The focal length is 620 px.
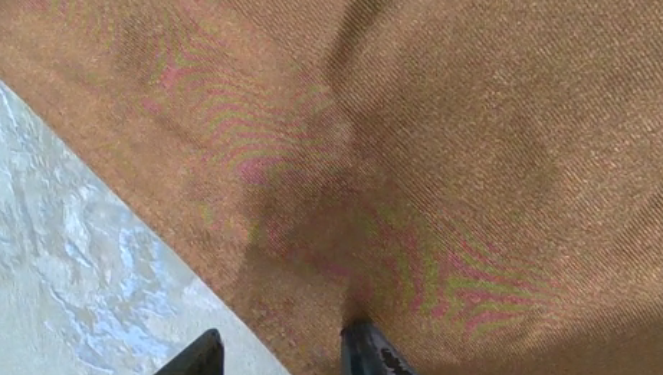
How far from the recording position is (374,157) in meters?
0.124

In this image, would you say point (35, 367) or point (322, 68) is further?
point (35, 367)

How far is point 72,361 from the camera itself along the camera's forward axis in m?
0.192

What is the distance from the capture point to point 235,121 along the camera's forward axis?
0.426 feet

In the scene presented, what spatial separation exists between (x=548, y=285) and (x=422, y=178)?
34 millimetres

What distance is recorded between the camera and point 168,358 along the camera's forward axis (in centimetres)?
17.7

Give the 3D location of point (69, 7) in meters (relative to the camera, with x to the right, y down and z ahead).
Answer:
(-0.054, -0.037, 0.129)

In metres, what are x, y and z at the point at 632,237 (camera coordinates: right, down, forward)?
(0.056, 0.010, 0.115)

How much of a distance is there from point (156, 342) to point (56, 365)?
0.154 feet

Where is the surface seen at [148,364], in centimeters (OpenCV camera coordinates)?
(-5.5, 5.3, 18.1)

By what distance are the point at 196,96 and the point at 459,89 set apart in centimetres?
5.4

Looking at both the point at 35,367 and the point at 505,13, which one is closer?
the point at 505,13

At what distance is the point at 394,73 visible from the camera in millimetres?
113

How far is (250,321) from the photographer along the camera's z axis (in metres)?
0.156

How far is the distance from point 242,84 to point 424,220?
0.046m

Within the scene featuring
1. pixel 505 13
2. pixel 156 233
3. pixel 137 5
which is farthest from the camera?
pixel 156 233

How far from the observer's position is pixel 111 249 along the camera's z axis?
0.529 feet

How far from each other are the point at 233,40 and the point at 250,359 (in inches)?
3.47

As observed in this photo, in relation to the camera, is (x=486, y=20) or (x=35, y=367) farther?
(x=35, y=367)

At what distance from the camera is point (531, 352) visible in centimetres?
13.4

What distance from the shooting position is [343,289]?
0.468 feet

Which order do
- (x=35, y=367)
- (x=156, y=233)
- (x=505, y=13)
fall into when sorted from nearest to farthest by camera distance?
(x=505, y=13), (x=156, y=233), (x=35, y=367)

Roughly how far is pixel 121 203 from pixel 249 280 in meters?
0.037
